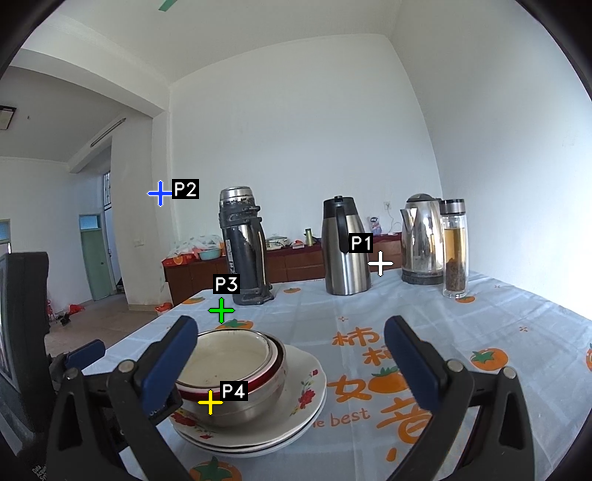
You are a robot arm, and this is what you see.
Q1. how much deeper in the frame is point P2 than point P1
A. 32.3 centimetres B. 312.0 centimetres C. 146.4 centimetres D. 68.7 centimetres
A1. D.

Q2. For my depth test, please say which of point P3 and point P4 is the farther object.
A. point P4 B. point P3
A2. B.

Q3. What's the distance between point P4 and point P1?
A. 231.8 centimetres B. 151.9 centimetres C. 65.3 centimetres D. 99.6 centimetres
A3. A.

